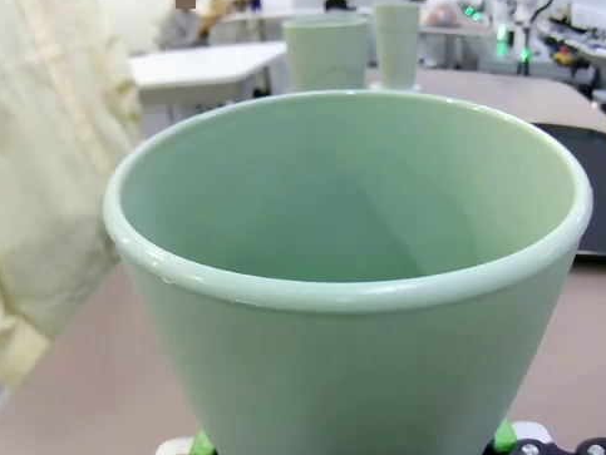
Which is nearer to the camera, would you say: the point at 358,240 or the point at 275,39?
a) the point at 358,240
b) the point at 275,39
a
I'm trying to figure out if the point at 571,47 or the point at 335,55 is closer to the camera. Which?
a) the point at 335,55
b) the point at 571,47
a
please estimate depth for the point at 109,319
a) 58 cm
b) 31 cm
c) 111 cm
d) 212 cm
b
